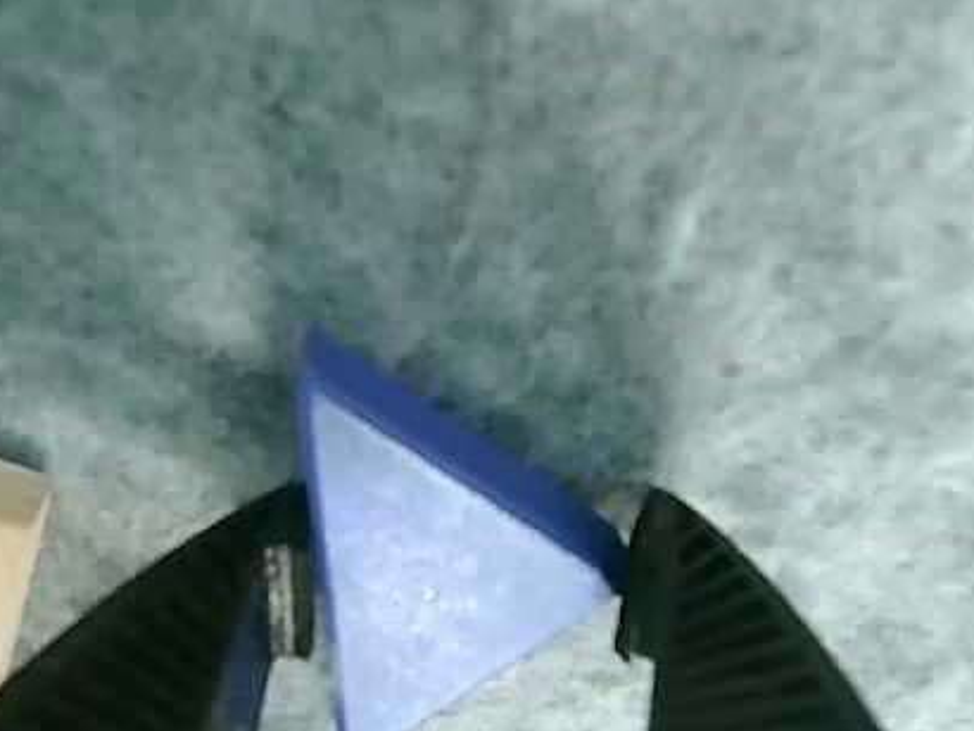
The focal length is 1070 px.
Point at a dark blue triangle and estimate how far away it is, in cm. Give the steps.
Location: (424, 587)
Edges: (315, 550), (595, 512)
Size in the image = √((595 − 315)² + (550 − 512)²) = 283 px
True size ≈ 3.1 cm
Distance from the camera = focal length × true size / size in the image = 1070 × 3.1 / 283 = 11.7 cm
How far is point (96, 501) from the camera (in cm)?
12.7
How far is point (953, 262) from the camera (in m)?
0.105
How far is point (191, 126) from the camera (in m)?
0.101
